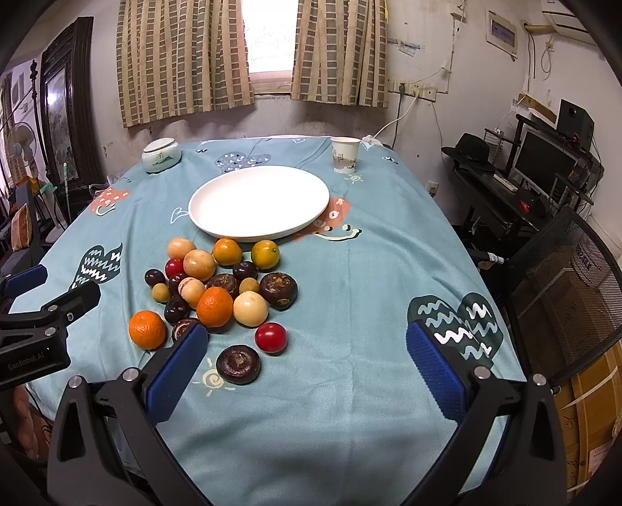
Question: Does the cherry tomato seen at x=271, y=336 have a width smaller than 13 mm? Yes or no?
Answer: no

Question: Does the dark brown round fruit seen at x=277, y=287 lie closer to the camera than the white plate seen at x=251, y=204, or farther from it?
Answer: closer

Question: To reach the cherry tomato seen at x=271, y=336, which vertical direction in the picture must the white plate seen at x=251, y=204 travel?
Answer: down

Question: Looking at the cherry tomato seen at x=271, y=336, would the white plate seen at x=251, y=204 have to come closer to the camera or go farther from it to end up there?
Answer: closer

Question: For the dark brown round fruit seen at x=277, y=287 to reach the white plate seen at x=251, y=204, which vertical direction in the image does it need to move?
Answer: up

